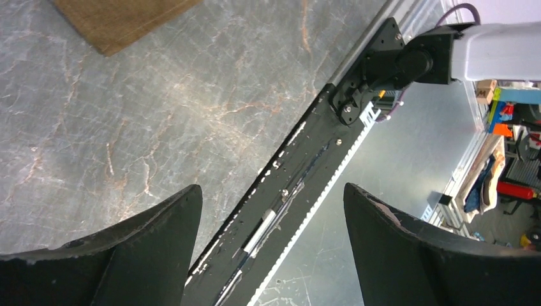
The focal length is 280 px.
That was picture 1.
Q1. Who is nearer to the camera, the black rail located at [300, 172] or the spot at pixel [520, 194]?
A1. the black rail located at [300, 172]

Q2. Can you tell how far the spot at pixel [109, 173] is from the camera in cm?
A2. 27.9 centimeters

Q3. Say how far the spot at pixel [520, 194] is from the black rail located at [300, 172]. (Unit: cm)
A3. 395.0 centimeters

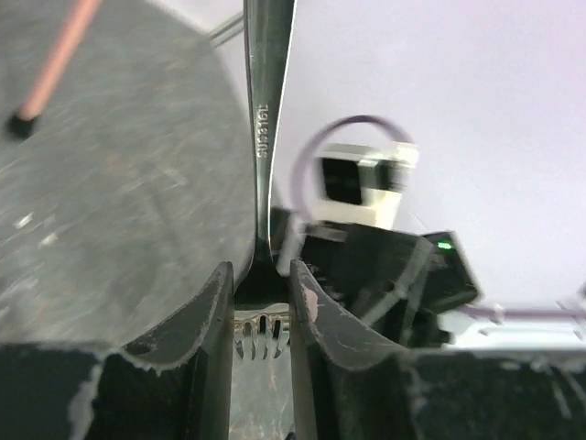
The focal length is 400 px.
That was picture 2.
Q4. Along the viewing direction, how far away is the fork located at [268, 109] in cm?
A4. 11.9 centimeters

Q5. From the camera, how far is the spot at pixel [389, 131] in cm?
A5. 83.0 centimeters

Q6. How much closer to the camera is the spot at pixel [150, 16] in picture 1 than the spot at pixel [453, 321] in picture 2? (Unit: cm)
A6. 13.4 centimeters

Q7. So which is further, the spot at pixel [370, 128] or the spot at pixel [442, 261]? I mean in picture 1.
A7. the spot at pixel [370, 128]

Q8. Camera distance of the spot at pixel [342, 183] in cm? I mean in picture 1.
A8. 48.9 centimeters

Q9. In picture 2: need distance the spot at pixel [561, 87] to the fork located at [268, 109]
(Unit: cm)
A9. 79.8 centimeters

